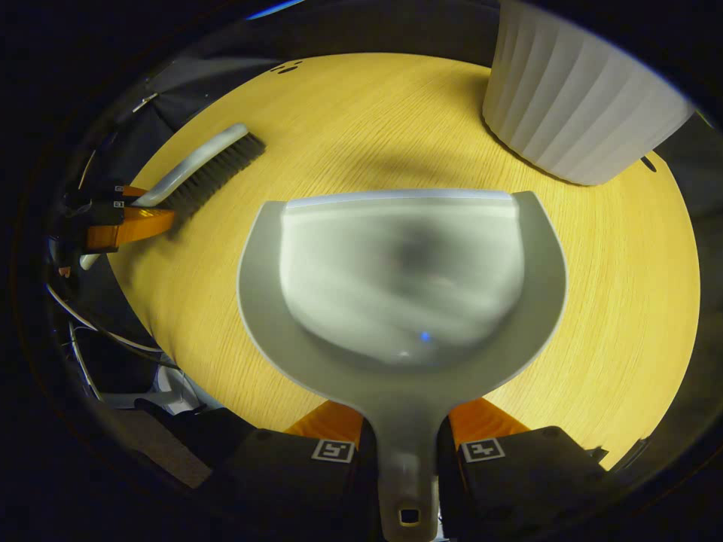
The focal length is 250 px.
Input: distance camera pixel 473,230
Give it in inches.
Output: 6 inches
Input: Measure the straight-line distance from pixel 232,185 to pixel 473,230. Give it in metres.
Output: 0.23 metres
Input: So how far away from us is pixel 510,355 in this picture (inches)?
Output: 4 inches
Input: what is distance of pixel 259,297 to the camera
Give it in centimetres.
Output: 14 centimetres
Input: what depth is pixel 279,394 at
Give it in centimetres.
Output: 15 centimetres
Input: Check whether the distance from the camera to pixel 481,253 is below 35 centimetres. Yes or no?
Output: yes
